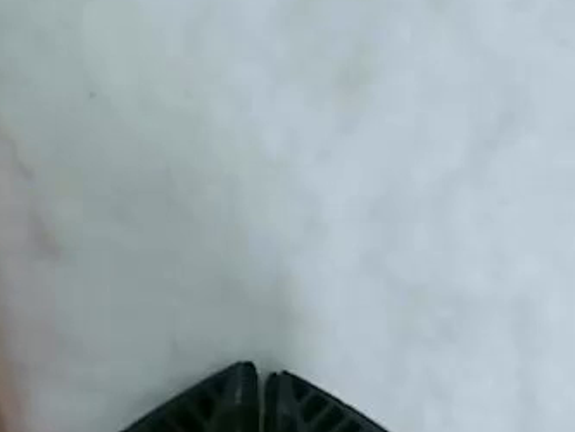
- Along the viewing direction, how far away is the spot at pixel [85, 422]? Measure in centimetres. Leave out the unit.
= 12.0
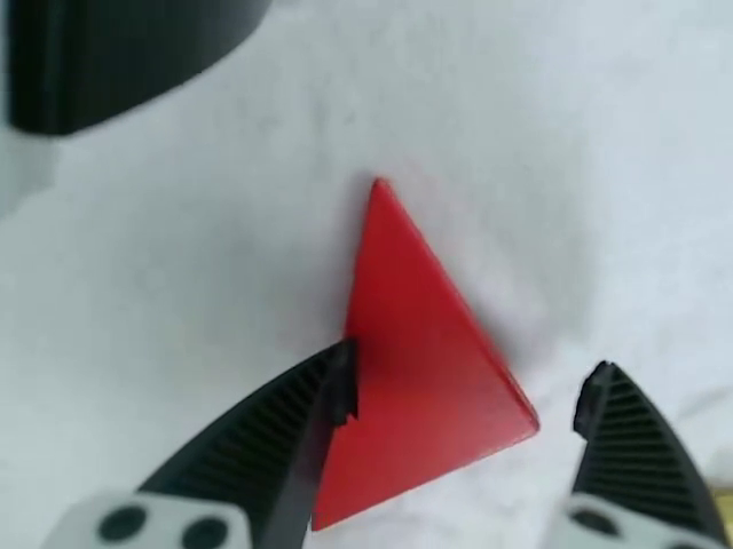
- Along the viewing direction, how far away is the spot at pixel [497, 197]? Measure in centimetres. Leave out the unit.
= 10.6
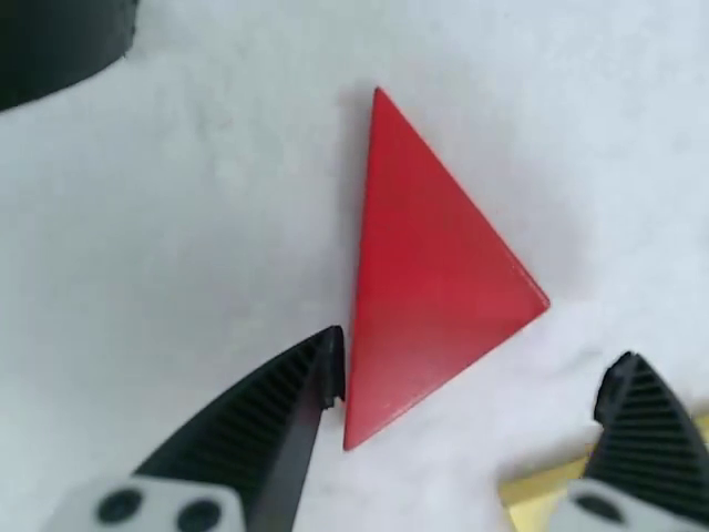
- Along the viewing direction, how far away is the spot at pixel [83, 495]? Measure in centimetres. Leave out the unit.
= 7.4
